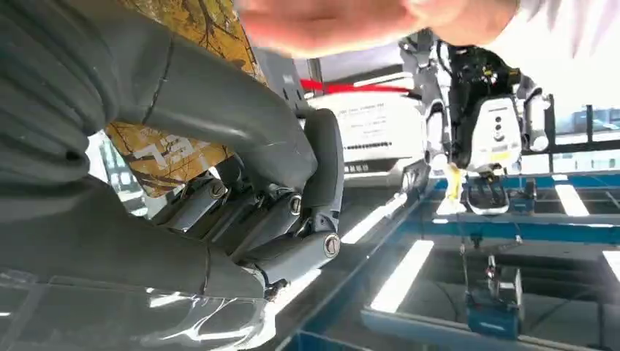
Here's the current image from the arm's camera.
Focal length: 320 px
(1) Which is further into the scene, pixel (x=289, y=88) or pixel (x=445, y=168)?
Solution: Pixel (x=445, y=168).
(2) How far are pixel (x=289, y=88) and pixel (x=445, y=168) from each other in feet?
Solution: 3.4 ft.
